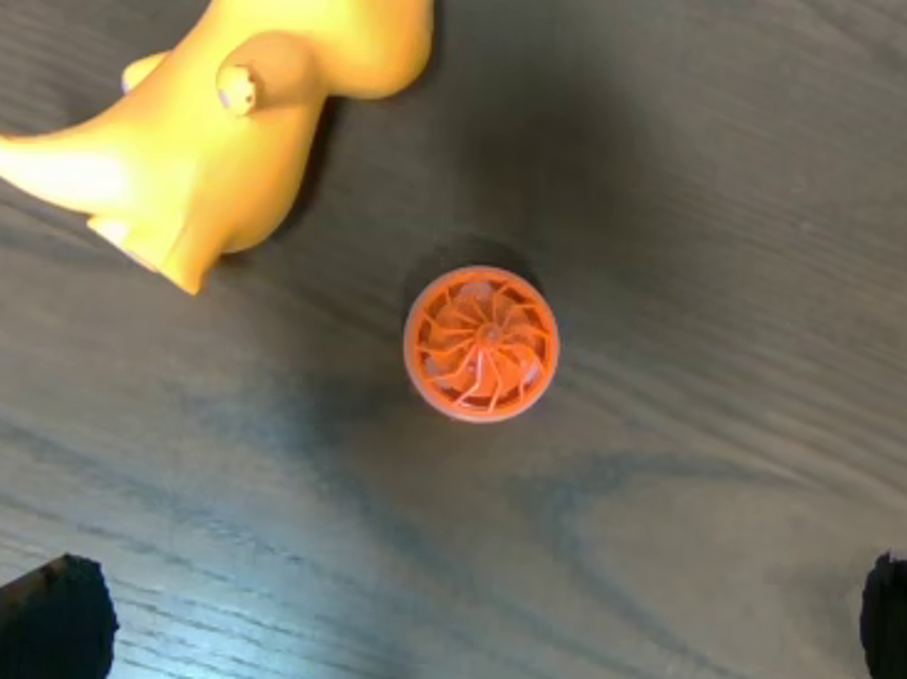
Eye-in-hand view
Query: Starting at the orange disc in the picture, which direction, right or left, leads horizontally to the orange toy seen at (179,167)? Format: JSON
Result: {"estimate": "left"}
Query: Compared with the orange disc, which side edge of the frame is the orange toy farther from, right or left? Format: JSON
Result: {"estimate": "right"}
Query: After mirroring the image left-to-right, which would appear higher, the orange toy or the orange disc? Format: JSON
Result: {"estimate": "the orange toy"}
